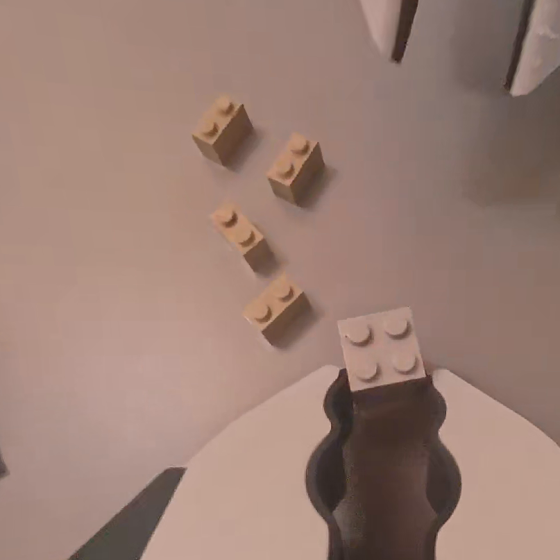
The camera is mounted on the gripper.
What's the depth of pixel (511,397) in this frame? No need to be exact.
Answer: 5 in
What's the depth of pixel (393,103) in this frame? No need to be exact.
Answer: 7 in
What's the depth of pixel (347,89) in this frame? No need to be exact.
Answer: 8 in
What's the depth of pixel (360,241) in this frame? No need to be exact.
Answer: 7 in
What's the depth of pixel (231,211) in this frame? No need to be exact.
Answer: 7 in
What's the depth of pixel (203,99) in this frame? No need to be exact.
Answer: 8 in
